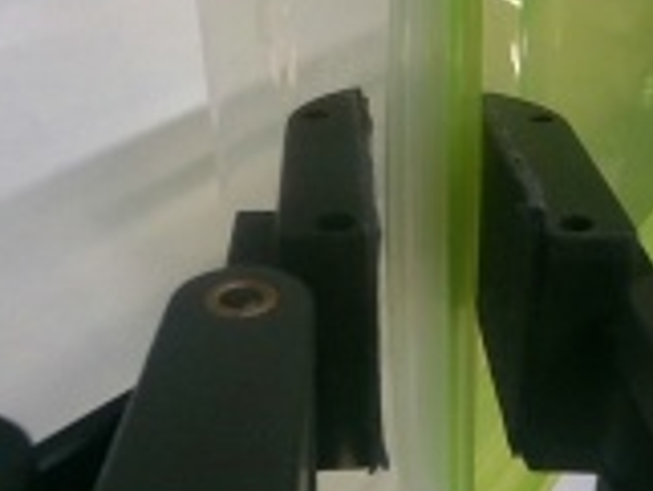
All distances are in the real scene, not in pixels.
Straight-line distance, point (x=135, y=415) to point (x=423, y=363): 0.05 m.
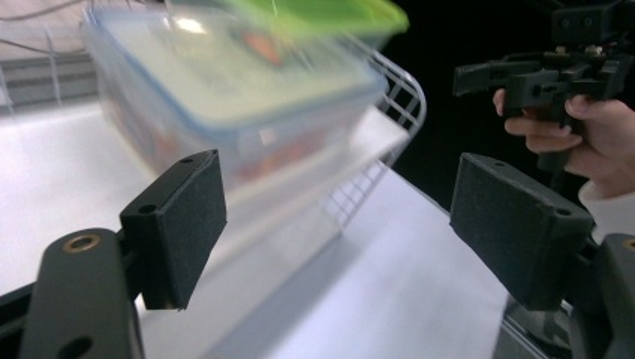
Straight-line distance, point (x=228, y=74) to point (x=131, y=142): 0.08 m.
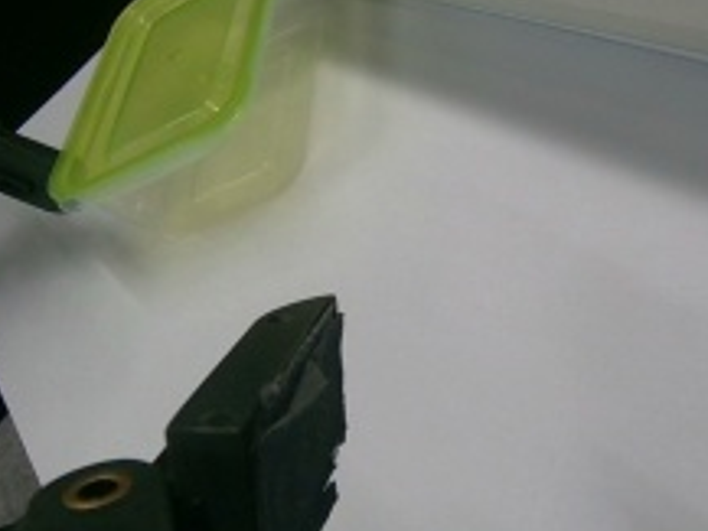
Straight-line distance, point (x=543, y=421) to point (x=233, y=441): 0.14 m.
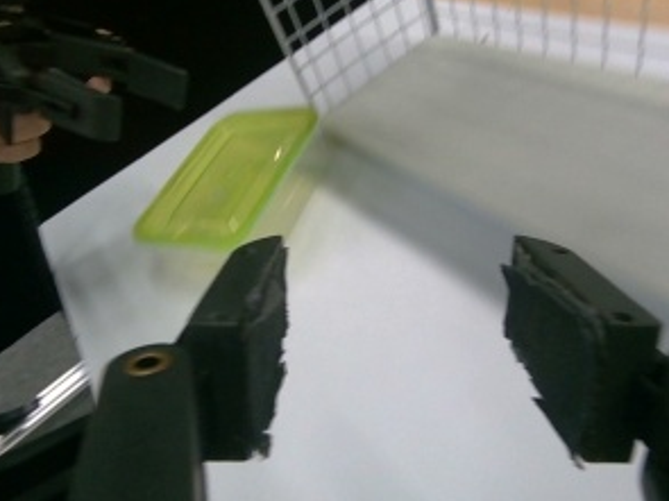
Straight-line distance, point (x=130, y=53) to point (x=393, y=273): 0.22 m.
